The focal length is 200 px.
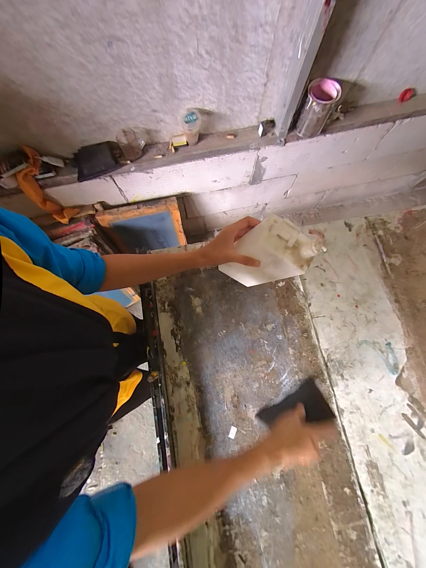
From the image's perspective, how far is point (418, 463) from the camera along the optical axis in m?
0.423

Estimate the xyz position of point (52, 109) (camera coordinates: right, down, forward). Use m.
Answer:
(-0.486, -0.529, 0.612)

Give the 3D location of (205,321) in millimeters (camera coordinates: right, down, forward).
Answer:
(-18, 91, 493)

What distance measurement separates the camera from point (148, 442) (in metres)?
1.102

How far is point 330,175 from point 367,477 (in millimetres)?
1240

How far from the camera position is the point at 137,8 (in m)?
0.464

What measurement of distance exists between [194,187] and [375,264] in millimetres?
779

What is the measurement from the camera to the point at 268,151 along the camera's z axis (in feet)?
2.774

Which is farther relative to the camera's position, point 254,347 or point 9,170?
point 9,170

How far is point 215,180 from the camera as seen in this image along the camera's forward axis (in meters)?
0.938

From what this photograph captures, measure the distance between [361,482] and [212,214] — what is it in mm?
1179

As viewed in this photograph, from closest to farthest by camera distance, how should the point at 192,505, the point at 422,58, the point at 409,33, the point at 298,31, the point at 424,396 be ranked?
the point at 192,505 < the point at 424,396 < the point at 298,31 < the point at 409,33 < the point at 422,58

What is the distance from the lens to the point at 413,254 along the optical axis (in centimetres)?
52.1

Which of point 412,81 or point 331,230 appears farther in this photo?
point 412,81

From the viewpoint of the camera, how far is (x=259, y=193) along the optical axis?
1.102m

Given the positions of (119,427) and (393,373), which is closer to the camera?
(393,373)

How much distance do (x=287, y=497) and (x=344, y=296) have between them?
45.2cm

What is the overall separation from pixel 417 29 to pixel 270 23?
1.660 feet

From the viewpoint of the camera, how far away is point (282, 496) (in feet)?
1.366

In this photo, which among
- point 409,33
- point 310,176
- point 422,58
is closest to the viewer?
point 409,33

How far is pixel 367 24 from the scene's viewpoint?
591mm

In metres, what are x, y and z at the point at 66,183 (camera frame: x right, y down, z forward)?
(-0.564, -0.386, 0.773)

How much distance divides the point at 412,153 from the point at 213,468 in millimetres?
1630
